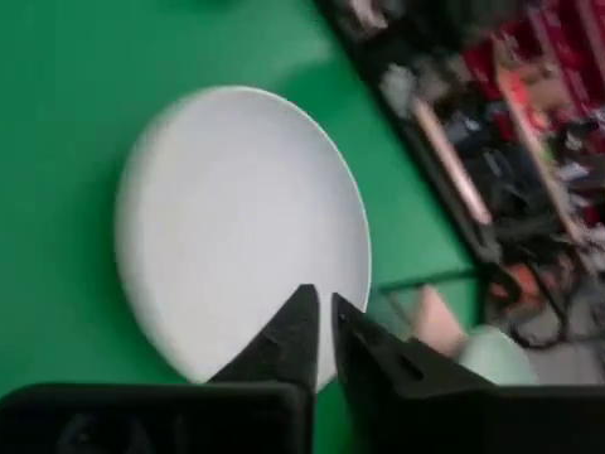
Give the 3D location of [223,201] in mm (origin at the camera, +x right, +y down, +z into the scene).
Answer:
(-50, -16, 253)

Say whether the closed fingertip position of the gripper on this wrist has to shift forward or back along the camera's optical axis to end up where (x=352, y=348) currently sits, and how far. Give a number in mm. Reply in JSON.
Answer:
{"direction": "back", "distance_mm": 29}

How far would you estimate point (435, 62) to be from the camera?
47.9 centimetres

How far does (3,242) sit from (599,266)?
11.937ft

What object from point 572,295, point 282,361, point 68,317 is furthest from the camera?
point 572,295

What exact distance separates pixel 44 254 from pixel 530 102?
2.971 m

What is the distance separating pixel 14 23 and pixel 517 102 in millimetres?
2783

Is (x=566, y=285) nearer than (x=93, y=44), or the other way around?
(x=93, y=44)

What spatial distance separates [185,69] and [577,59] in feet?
11.990

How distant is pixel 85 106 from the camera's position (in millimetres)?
201

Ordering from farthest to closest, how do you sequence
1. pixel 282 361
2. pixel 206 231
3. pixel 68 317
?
pixel 206 231, pixel 68 317, pixel 282 361

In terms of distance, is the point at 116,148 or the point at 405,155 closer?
the point at 116,148

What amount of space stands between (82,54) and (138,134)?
4.8cm

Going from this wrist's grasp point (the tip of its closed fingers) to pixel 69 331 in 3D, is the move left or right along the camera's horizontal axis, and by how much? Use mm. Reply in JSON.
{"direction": "left", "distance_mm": 103}

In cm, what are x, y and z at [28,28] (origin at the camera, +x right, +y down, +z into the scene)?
(-13.3, -9.6, 18.8)

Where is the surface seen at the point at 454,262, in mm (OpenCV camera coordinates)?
(202, 48, 555)

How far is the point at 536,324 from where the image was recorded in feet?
10.664

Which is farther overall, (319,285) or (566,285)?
(566,285)

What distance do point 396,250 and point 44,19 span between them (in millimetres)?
349

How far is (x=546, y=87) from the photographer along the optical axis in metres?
2.527

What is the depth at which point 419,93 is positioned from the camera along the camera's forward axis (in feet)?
1.715

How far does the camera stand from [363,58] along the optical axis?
18.75 inches

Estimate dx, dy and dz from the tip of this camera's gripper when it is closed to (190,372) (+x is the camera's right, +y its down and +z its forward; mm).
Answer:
(-60, 53, 89)

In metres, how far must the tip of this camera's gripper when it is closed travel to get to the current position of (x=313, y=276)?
0.191

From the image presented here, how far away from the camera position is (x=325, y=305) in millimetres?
96

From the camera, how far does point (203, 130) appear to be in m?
0.254

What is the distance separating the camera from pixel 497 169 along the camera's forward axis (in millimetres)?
2598
